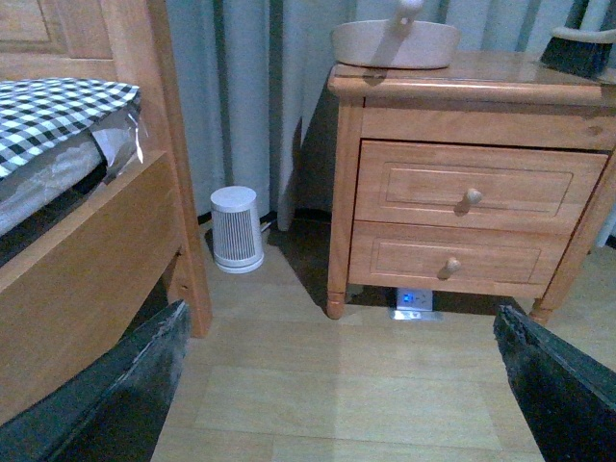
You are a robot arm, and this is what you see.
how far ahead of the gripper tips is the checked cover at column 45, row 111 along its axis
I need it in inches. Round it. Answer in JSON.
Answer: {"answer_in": 13}
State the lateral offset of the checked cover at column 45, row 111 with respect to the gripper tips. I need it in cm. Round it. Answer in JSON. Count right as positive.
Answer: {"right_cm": -27}
